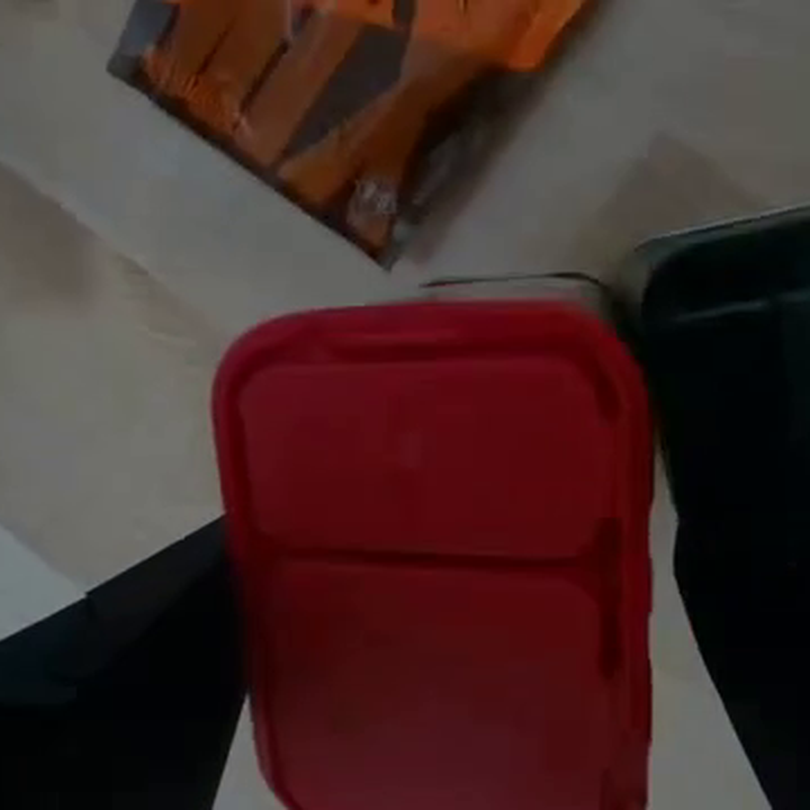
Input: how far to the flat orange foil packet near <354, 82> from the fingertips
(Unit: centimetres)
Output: 8
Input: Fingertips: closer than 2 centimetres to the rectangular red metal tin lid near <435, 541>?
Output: No.
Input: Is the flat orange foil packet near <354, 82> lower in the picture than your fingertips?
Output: No.
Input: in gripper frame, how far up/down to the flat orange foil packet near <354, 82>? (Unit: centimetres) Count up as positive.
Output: 6
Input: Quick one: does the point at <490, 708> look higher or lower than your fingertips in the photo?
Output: Lower.
